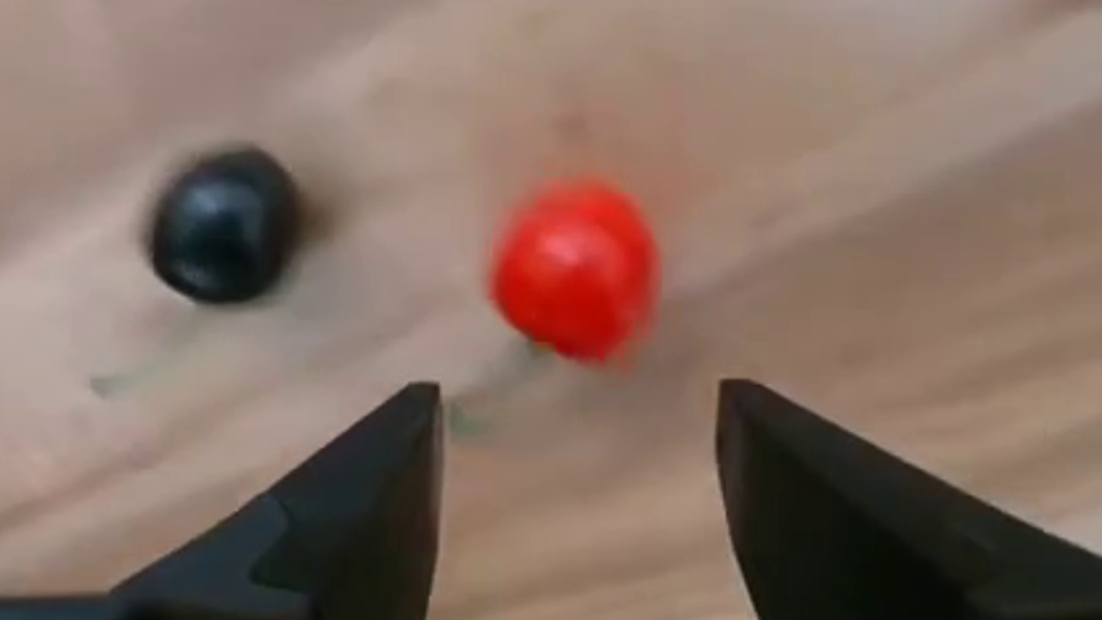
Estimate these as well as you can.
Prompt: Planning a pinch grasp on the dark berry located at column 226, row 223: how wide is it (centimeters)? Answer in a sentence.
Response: The physical width of the dark berry located at column 226, row 223 comes out to 2.2 cm.

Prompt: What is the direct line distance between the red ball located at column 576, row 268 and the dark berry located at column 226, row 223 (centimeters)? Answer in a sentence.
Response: The dark berry located at column 226, row 223 lies at a distance from the red ball located at column 576, row 268 of about 5.2 cm.

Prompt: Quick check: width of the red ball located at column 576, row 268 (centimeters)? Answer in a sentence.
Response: In reality, the red ball located at column 576, row 268 is 2.5 cm wide.

